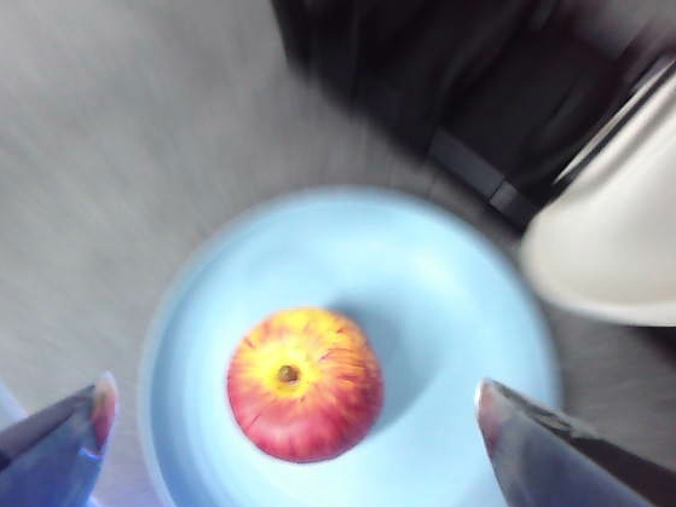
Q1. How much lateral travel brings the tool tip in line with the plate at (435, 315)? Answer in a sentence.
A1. The arm's lateral step to align the jaws with the plate is 0.07 m right.

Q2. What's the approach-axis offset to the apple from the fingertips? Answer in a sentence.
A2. The fingertips would come level with the apple after a forward move of 0.08 m.

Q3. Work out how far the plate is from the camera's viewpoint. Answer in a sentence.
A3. In camera coordinates, the plate has a depth of 0.28 m.

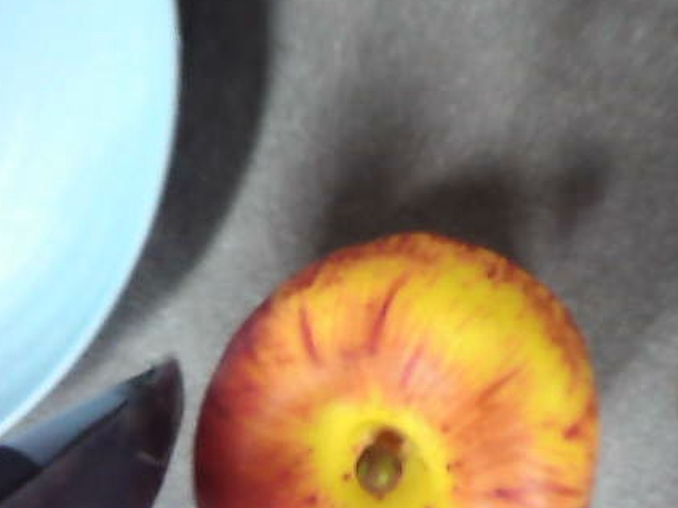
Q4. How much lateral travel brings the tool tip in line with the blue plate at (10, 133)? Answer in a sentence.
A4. The arm's lateral step to align the jaws with the blue plate at (10, 133) is 0.09 m left.

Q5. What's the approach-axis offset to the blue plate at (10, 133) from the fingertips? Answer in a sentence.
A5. The fingertips would come level with the blue plate at (10, 133) after a forward move of 0.04 m.

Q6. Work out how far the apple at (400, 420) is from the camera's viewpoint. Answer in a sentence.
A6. In camera coordinates, the apple at (400, 420) has a depth of 0.11 m.

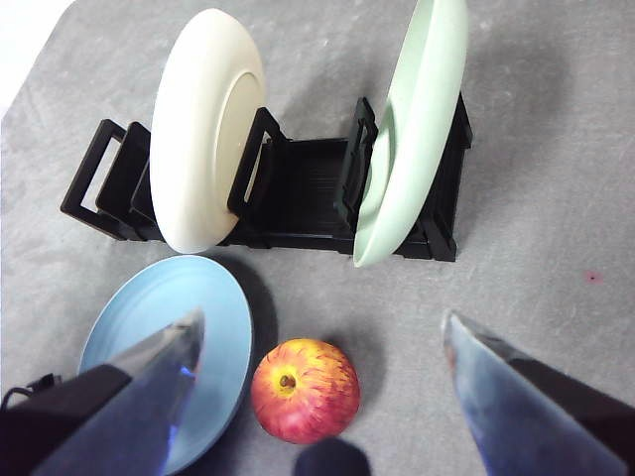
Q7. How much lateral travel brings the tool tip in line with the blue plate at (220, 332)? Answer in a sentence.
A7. The arm's lateral step to align the jaws with the blue plate at (220, 332) is 0.10 m left.

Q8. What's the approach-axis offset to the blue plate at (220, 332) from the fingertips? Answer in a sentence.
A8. The fingertips would come level with the blue plate at (220, 332) after a forward move of 0.24 m.

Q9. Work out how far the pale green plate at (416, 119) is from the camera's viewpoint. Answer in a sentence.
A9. In camera coordinates, the pale green plate at (416, 119) has a depth of 0.21 m.

